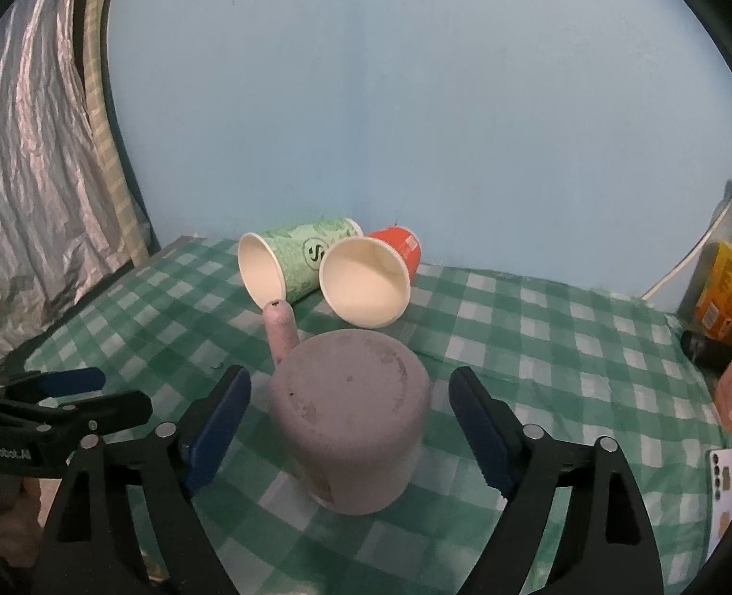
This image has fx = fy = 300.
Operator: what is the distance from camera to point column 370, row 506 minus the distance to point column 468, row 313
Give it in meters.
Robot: -0.163m.
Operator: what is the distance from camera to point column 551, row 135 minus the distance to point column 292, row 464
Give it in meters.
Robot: 0.068m.
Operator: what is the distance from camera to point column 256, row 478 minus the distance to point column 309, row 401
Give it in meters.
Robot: 0.053m.
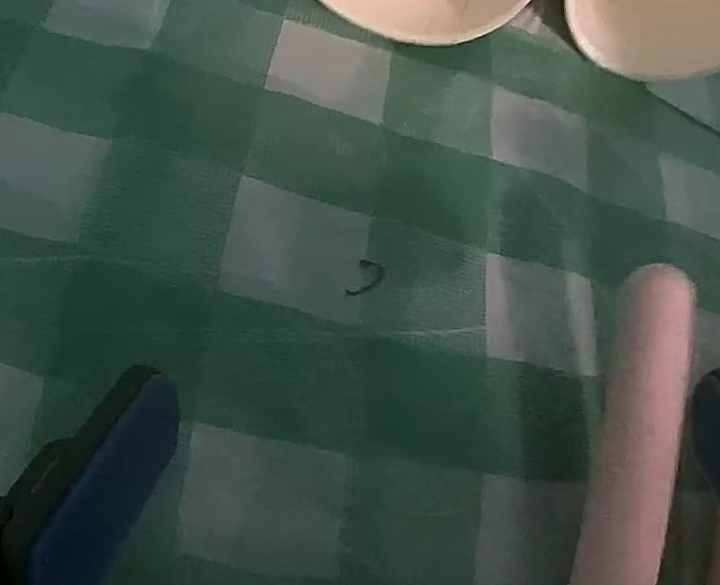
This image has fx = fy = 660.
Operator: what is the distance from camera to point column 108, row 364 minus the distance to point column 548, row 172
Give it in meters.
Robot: -0.056m.
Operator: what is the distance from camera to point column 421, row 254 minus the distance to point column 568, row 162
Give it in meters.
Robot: -0.027m.
